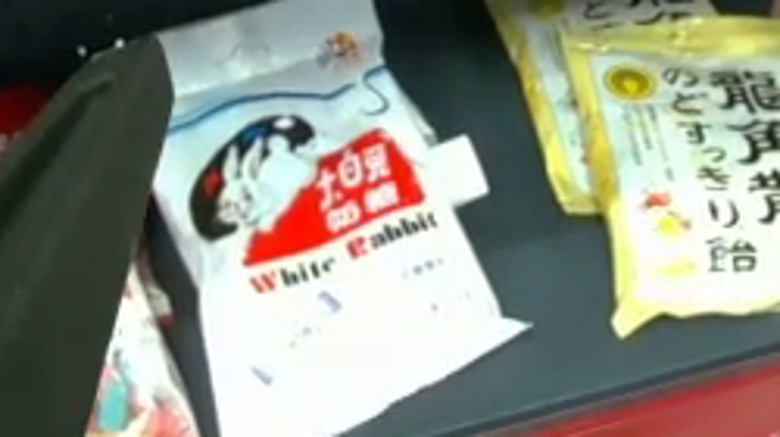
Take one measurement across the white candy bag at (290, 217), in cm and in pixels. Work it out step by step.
Real size ≈ 12.0 cm
Endpoints: (187, 265), (425, 156)
Size in the image = √((425 - 187)² + (265 - 156)²) = 262 px
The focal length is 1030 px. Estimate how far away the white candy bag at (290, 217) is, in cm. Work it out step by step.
Distance = focal length · real size / size in the image = 1030 · 12.0 / 262 = 47.2 cm
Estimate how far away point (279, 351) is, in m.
0.442
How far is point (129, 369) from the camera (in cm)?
43.2
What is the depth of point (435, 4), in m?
0.635
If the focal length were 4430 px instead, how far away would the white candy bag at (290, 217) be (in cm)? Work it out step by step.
Distance = focal length · real size / size in the image = 4430 · 12.0 / 262 = 202.9 cm
